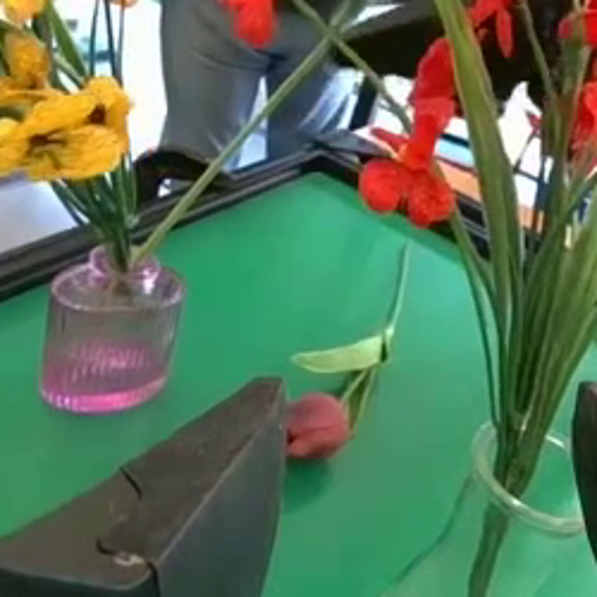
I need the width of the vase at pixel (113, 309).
6.0 cm
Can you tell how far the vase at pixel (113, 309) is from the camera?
35.7 cm
